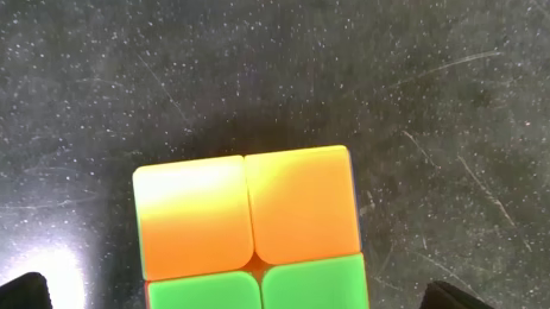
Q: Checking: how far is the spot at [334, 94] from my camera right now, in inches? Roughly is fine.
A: about 6in
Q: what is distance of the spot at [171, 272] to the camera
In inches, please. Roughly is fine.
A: about 4in
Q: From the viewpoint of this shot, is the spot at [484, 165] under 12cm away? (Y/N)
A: N
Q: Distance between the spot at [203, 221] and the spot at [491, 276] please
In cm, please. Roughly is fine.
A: about 12cm
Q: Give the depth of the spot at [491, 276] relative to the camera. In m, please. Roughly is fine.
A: about 0.16m
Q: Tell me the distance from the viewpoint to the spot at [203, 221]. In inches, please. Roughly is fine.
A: about 4in
